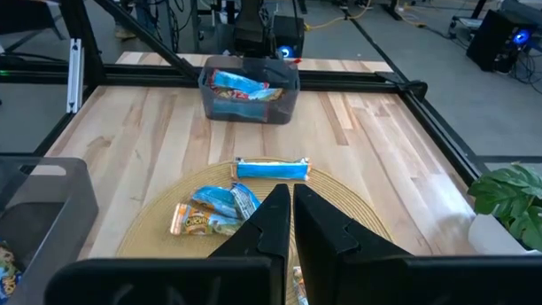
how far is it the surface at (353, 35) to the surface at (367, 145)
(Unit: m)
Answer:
3.348 m.
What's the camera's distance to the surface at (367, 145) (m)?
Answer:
0.559 m.
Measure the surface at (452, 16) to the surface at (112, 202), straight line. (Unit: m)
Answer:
5.294 m.
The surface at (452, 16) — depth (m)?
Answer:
4.266 m.
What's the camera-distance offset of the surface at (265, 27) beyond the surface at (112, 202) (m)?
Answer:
0.181 m.
